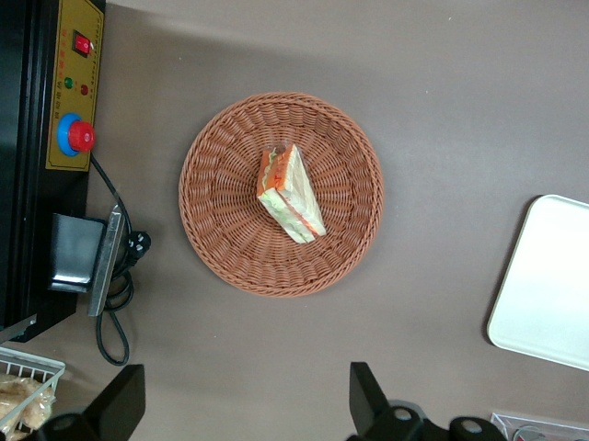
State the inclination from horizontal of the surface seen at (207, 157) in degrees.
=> 54 deg
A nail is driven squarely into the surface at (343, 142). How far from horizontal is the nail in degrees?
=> 33 deg
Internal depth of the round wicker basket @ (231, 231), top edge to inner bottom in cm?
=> 4.3 centimetres
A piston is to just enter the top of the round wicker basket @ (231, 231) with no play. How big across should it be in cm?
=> 27.4 centimetres
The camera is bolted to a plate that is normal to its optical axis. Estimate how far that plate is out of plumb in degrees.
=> 84 deg
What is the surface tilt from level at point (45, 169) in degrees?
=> 89 deg
